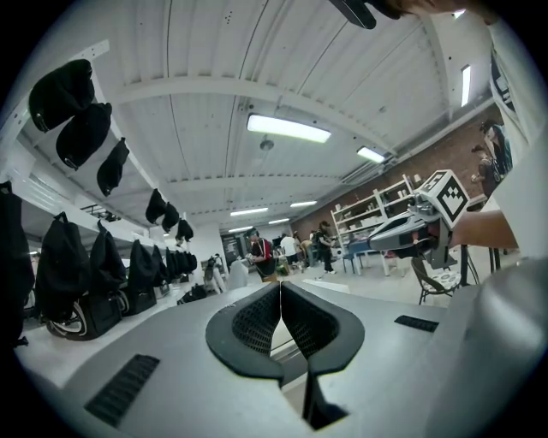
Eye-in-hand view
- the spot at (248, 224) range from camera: 505.6 centimetres
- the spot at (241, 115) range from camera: 140.6 centimetres
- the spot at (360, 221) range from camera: 400.4 centimetres
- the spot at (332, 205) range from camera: 516.0 centimetres
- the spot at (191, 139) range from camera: 151.1 centimetres
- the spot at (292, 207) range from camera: 535.9 centimetres
